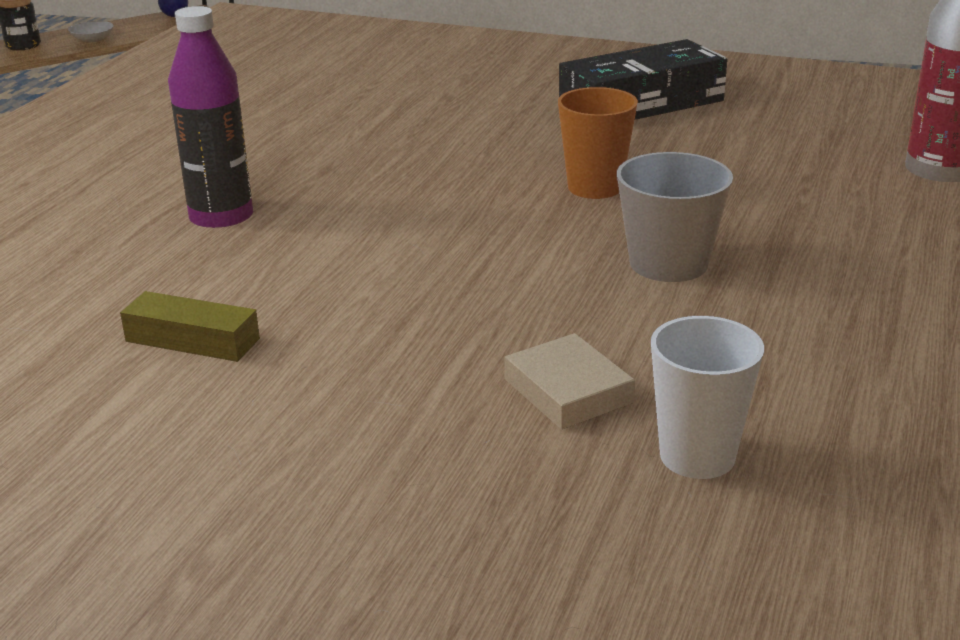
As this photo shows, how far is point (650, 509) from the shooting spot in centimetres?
75.8

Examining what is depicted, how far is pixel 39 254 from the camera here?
3.505ft

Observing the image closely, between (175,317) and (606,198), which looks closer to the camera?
(175,317)

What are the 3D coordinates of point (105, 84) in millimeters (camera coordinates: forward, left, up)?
(1437, 431, 271)

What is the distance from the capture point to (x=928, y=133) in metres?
1.149

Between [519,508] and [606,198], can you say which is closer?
[519,508]

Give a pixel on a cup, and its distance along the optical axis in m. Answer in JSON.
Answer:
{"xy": [672, 223], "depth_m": 0.968}

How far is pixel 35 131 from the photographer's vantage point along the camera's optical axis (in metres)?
1.314

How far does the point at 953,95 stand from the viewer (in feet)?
3.675

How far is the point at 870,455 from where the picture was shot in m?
0.801

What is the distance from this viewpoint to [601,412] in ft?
2.768

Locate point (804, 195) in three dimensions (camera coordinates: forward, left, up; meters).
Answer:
(1.141, -0.297, 0.114)

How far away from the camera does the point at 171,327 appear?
918 mm

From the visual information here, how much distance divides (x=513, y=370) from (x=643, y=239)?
0.189m

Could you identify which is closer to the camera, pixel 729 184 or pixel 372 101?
pixel 729 184

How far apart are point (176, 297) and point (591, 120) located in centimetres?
39.4

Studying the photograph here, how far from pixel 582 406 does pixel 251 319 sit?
0.261 meters

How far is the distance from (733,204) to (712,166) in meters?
0.122
